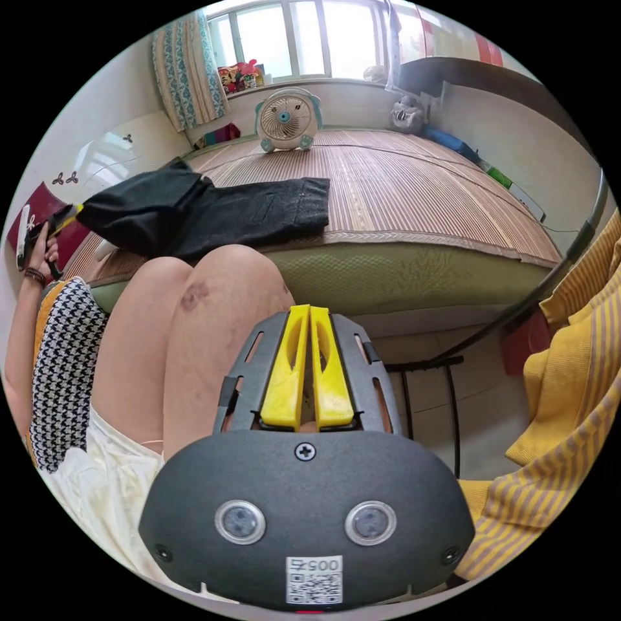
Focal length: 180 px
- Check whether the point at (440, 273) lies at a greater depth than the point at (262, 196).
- no
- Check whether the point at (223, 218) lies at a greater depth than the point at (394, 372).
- no
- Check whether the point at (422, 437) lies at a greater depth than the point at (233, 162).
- no
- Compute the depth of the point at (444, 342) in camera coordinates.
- about 80.1 centimeters
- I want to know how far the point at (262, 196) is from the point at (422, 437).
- about 110.6 centimeters
